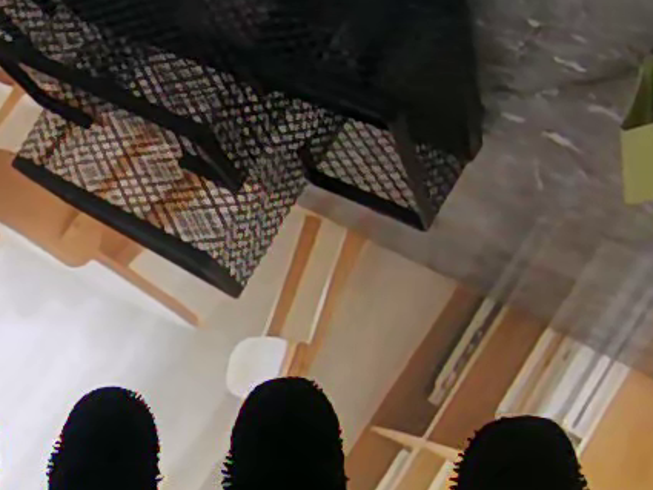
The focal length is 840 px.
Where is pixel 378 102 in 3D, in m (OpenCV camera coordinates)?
(0.012, -0.040, 0.259)

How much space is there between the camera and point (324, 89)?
0.270 metres

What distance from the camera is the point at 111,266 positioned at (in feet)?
1.938

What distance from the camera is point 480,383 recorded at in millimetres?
571

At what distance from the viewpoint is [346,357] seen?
575mm

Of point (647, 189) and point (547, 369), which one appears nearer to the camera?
point (647, 189)

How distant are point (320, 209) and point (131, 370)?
16.8 centimetres

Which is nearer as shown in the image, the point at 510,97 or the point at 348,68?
the point at 348,68

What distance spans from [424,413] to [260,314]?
0.122 m

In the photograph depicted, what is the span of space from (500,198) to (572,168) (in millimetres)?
67

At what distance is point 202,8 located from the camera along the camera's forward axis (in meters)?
0.294

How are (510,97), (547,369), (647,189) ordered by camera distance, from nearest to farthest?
(647,189) < (510,97) < (547,369)

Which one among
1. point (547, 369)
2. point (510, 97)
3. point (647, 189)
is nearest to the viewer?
point (647, 189)

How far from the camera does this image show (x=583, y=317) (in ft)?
1.713

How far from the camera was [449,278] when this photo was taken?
23.66 inches

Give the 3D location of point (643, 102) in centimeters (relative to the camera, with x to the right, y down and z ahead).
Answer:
(7.7, -3.5, 25.5)

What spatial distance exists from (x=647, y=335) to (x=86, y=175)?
1.026 feet

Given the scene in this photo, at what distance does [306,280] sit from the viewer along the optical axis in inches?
23.57

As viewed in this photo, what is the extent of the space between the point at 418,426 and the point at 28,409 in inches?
10.00

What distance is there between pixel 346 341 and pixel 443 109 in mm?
289

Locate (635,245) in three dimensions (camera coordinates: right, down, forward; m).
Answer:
(0.117, 0.002, 0.389)

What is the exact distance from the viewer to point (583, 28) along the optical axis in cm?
25.9
